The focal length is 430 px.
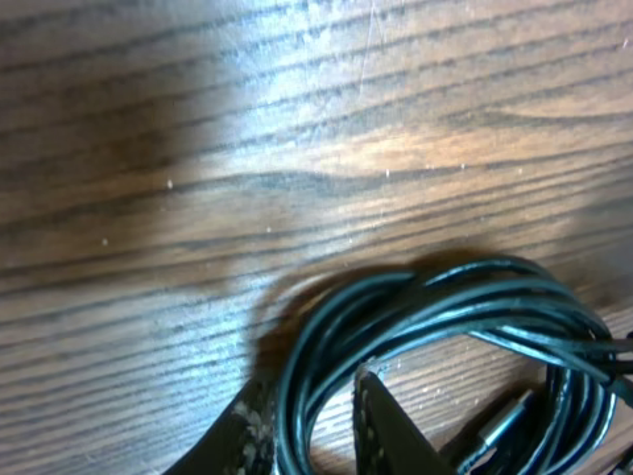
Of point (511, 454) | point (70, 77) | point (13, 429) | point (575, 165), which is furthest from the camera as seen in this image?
point (511, 454)

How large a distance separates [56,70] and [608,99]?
14.9 centimetres

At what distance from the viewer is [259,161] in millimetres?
101

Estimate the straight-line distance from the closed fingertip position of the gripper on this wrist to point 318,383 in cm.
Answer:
2.8

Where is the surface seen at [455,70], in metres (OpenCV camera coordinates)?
(0.036, -0.043, 0.109)

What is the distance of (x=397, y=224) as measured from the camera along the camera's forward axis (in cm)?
12.1

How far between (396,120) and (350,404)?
91 millimetres

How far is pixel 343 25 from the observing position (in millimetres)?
96

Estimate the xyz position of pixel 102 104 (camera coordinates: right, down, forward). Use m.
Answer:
(-0.043, -0.027, 0.087)

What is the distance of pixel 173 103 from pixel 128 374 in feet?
0.226

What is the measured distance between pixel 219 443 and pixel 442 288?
3.21 inches

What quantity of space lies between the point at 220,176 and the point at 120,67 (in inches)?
1.16

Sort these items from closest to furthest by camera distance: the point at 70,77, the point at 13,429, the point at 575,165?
the point at 70,77
the point at 13,429
the point at 575,165

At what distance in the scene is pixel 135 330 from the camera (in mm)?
107

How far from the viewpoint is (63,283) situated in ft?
0.317

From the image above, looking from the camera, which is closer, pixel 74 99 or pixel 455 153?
pixel 74 99

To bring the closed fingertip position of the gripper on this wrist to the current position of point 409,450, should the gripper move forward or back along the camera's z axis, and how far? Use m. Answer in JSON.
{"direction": "back", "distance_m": 0.035}

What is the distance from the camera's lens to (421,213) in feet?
0.401

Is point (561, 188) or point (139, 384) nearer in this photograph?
point (139, 384)

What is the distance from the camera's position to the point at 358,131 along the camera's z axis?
10.7 centimetres

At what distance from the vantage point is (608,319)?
173mm

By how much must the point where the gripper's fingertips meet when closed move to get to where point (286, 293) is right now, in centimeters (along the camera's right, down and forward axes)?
(-0.8, -1.9, 2.2)

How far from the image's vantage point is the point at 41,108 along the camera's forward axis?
8.3 centimetres

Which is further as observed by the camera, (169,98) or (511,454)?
(511,454)

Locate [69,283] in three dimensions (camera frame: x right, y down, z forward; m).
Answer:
(-0.056, 0.010, 0.097)

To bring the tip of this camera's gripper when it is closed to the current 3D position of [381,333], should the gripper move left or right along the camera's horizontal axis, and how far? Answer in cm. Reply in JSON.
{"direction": "right", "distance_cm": 1.8}

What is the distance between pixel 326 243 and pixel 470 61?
0.060 meters
